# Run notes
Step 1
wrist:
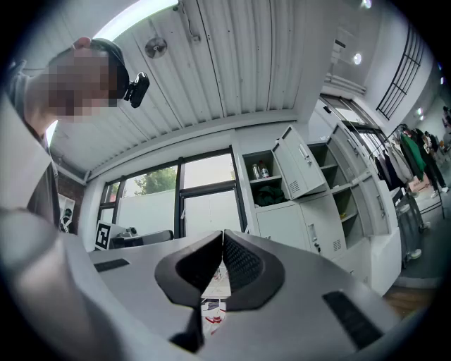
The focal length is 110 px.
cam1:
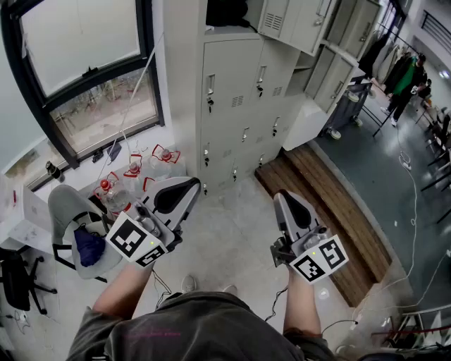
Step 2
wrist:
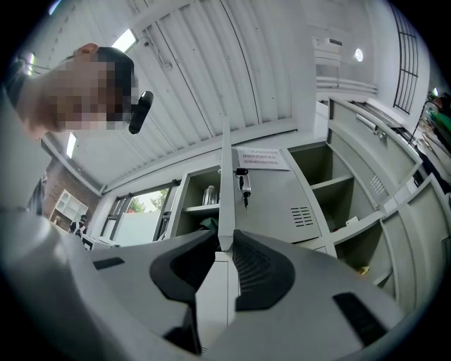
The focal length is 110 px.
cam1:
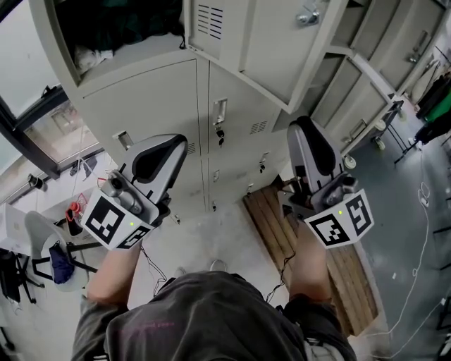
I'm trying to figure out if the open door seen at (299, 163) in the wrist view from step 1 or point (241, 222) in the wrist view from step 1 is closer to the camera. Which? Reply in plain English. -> The open door seen at (299, 163) in the wrist view from step 1 is closer to the camera.
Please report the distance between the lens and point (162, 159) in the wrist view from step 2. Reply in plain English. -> Point (162, 159) in the wrist view from step 2 sits about 1.77 m away.
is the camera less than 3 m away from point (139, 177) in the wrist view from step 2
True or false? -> True.
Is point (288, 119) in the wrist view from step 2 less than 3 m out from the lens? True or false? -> True.
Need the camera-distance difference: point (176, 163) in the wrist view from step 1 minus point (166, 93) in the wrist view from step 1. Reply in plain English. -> 0.80 m farther.
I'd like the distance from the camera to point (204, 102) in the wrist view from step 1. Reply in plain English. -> About 1.34 m from the camera.
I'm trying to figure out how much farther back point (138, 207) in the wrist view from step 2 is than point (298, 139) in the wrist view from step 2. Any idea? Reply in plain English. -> It's 0.80 m deeper.
